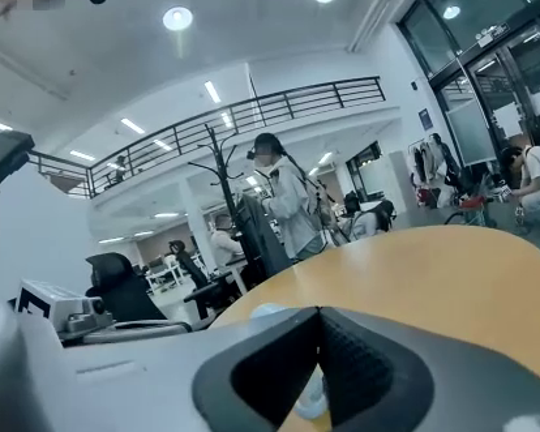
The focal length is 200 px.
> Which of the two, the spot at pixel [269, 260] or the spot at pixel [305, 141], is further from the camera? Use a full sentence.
Comparing the spot at pixel [305, 141] and the spot at pixel [269, 260], the more distant object is the spot at pixel [305, 141].
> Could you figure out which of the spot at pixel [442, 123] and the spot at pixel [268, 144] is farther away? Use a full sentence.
Seen from the camera, of the spot at pixel [442, 123] and the spot at pixel [268, 144] the further one is the spot at pixel [442, 123].
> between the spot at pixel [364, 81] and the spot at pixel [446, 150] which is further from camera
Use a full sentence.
As for the spot at pixel [364, 81] and the spot at pixel [446, 150], the farther away is the spot at pixel [364, 81].
